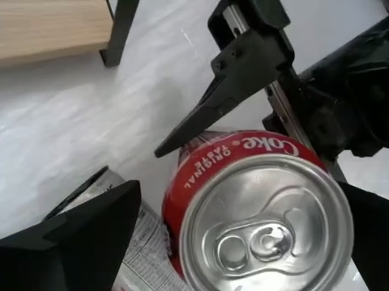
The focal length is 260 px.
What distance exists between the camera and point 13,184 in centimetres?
19.1

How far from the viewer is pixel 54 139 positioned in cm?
20.3

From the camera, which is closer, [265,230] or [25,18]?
[265,230]

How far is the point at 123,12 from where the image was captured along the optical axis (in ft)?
0.452

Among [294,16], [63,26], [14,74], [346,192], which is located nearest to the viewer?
[346,192]

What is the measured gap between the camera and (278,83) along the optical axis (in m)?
0.152

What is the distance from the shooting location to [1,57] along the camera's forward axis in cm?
15.5

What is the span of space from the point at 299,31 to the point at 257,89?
0.695 feet

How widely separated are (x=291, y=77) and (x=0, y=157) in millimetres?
204

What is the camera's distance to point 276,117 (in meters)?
0.168

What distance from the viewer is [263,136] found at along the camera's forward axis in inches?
3.41

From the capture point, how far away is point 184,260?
0.077 m

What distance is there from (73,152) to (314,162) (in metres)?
0.183

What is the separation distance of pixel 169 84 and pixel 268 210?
7.25 inches

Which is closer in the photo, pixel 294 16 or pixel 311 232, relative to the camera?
pixel 311 232

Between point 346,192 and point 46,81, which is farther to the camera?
point 46,81

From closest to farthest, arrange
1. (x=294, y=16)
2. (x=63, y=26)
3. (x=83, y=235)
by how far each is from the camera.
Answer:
1. (x=83, y=235)
2. (x=63, y=26)
3. (x=294, y=16)

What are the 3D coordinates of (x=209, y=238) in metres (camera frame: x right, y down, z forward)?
(0.005, 0.028, 0.079)

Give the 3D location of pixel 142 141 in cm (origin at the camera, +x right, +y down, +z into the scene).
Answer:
(-4.5, -0.3, 22.8)

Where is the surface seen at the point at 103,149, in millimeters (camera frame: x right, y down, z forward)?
(-74, 4, 216)

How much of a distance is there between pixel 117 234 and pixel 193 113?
0.259 ft

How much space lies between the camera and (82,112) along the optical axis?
0.212 meters

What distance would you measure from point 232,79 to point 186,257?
9.4 centimetres
